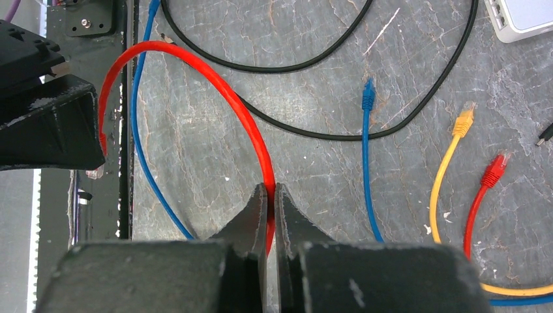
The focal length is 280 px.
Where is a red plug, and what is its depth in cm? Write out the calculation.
Location: (496, 167)
Edge pixels: (487, 186), (504, 152)
Apparent size = √((504 - 487)² + (186 - 152)²) = 38 px
Actual size ≈ 4.1 cm
Distance = focal length × actual size / apparent size = 280 × 4.1 / 38 = 30.2 cm
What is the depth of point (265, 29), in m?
0.350
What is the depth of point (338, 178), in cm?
32.2
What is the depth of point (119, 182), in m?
0.360
